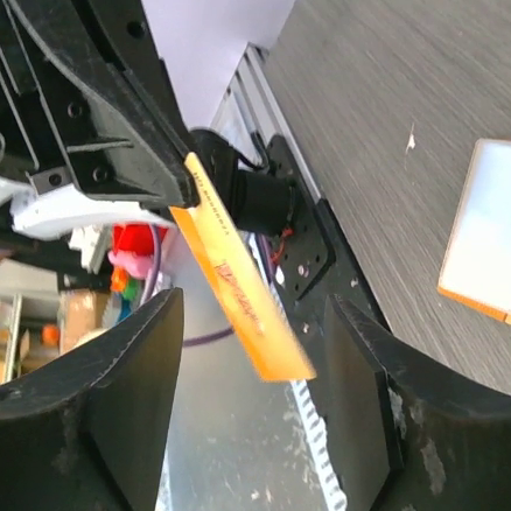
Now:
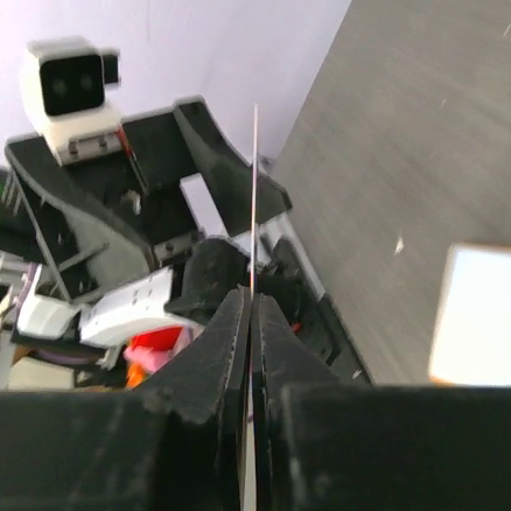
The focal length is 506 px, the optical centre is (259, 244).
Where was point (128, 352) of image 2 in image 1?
[112, 256]
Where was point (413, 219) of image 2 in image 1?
[430, 112]
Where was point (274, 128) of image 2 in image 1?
[271, 11]
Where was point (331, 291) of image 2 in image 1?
[329, 194]
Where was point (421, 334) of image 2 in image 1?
[430, 241]
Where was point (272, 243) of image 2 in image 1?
[265, 139]
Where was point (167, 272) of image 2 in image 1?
hidden
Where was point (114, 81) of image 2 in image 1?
out of view
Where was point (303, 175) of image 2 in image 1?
[302, 64]
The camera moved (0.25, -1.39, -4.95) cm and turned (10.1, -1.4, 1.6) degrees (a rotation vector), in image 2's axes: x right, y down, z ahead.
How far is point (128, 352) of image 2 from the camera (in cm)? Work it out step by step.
Same point in image 1: (112, 256)
Lens distortion: small
Corrected for the turn = (112, 256) rotated by (-10.1, 1.4, -1.6) degrees = (124, 350)
Parallax in x = 124 − 128 = -4 px, too small to triangulate
Depth by eye ≈ 103.9 cm
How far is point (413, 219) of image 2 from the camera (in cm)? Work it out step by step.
Same point in image 1: (430, 112)
Lens distortion: small
Corrected for the turn = (430, 112) rotated by (-10.1, 1.4, -1.6) degrees = (436, 199)
Parallax in x = 436 − 413 = 23 px
Pixels from centre = 436 − 259 = 177 px
Depth = (focal length × move right − pixels from centre × move ahead) / parallax = (506 × 0.25 − 177 × (-4.95)) / 23 = (126.5 − (-876.15)) / 23 = 1002.65 / 23 = 43.6 cm
